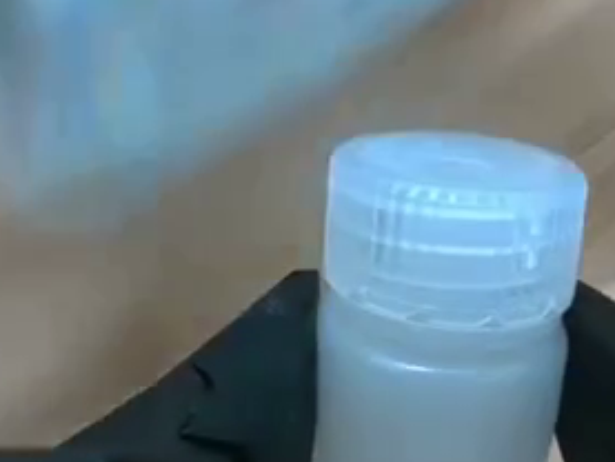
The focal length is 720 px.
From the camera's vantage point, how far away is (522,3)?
0.25 metres

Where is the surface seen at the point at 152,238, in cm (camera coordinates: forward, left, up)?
(23.3, 4.8, -0.2)

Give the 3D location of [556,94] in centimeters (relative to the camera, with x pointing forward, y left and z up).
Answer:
(24.9, -8.9, 4.9)

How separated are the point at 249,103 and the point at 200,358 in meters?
0.16

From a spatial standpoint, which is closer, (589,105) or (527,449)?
(527,449)

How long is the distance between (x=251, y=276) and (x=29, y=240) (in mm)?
68

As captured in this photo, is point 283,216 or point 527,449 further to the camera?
point 283,216

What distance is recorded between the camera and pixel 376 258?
0.08m

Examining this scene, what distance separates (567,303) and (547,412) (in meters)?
0.01

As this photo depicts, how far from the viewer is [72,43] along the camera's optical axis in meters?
0.23

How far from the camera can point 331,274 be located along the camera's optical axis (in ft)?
0.30

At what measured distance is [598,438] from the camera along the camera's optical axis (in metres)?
0.08

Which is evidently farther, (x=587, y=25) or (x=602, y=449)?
(x=587, y=25)

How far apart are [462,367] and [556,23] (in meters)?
0.20

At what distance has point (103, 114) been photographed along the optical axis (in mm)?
229

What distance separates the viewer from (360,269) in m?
0.09

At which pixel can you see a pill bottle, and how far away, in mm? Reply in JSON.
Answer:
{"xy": [449, 340], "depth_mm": 83}

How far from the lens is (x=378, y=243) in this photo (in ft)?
0.27
